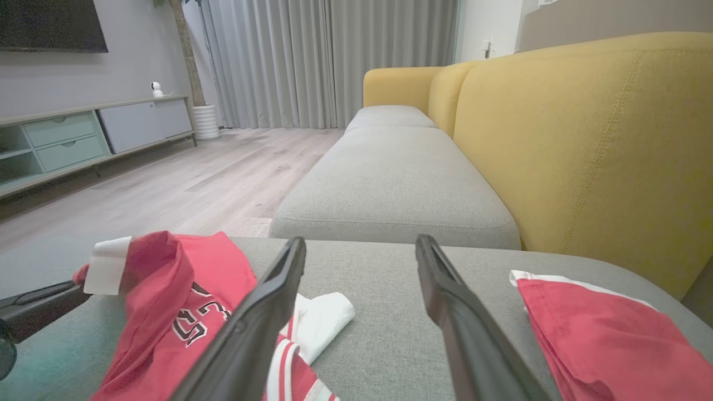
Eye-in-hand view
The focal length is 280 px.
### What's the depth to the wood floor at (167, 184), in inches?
About 71.6 in

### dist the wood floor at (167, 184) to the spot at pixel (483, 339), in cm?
About 220.6 cm

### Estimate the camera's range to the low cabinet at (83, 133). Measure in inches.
About 68.9 in

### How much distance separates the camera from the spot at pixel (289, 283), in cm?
About 8.8 cm

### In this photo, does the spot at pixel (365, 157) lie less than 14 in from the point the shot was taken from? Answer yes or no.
No

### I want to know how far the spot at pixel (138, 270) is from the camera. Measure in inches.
About 10.3 in

